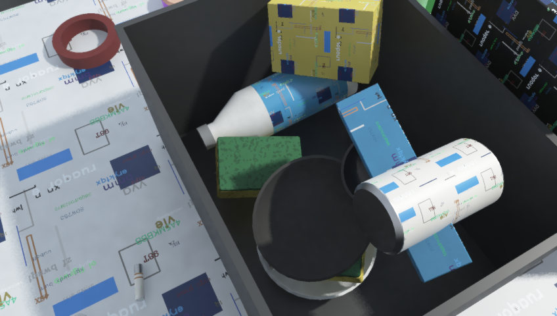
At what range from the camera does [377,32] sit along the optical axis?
515 millimetres

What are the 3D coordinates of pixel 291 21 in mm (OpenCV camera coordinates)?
(14, -152, 513)

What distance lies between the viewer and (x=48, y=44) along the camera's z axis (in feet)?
2.551

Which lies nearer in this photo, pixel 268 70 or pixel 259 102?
pixel 259 102

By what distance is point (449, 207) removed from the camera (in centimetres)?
38.2

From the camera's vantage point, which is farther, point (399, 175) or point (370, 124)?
point (370, 124)

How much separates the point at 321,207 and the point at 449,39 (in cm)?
22.2

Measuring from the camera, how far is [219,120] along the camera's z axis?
564 millimetres

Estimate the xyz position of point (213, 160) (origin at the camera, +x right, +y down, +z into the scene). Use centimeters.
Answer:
(-9.2, 0.3, 65.2)

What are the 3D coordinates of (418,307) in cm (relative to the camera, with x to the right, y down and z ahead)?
(16.5, 17.6, 54.4)

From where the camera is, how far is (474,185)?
0.391 metres

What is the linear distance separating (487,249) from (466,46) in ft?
0.818

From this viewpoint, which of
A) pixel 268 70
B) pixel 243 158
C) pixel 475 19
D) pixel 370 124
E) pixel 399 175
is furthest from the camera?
pixel 268 70

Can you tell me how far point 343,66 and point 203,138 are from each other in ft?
0.610

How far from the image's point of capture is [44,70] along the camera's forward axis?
74.8 cm

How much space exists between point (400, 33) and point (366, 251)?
26.1 centimetres

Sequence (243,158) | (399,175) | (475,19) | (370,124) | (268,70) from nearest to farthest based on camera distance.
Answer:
(399,175) → (370,124) → (475,19) → (243,158) → (268,70)

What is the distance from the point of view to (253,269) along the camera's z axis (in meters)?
0.571

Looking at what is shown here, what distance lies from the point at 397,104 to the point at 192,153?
0.292 meters

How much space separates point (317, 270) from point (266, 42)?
30.2cm

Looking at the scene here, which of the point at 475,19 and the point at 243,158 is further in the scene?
the point at 243,158

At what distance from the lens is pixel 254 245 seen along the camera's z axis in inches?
23.09

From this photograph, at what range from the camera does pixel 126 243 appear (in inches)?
23.39
